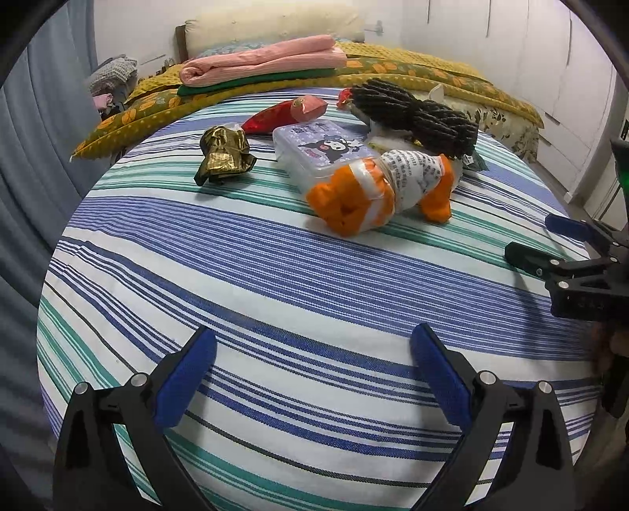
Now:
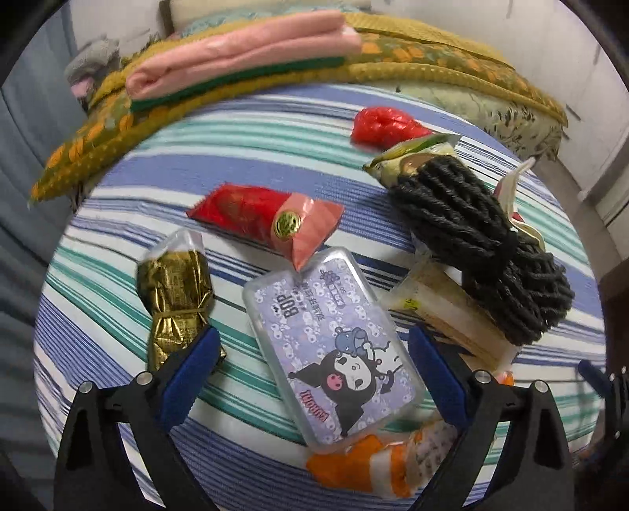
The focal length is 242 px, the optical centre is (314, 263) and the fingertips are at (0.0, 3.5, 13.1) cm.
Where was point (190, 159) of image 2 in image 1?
[225, 118]
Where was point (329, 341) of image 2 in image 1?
[320, 137]
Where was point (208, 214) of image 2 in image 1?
[247, 125]
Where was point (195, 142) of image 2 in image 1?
[227, 112]
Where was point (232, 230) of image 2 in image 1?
[263, 129]
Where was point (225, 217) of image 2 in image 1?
[258, 123]
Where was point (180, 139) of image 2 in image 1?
[216, 111]
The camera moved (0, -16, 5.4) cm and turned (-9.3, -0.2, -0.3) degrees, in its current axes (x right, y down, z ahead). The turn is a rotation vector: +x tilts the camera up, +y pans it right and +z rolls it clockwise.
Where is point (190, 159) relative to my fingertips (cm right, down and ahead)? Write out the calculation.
In image 1: (225, 118)
Lens distortion: too large to triangulate
Depth ~ 20.8 cm
Right of the camera ~ -12.6 cm
Down from the camera ~ -10.6 cm
Offset = (right, down, depth) - fingertips = (-12.6, -10.6, 20.8) - (0.0, 3.5, 13.1) = (-12.6, -14.1, 7.7) cm
Between the fingers? no
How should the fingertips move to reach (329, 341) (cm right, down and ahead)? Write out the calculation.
In image 1: (320, 137)
Lens distortion: too large to triangulate
Depth ~ 10.1 cm
Right of the camera = (x - centre x) * depth / focal length = (329 - 314) * 10.1 / 242 = 0.6 cm
Down from the camera = (y - centre y) * depth / focal length = (341 - 263) * 10.1 / 242 = 3.3 cm
Offset = (right, down, depth) - fingertips = (0.6, 3.3, 10.1) - (0.0, 3.5, 13.1) = (0.6, -0.2, -3.0) cm
Between the fingers? maybe
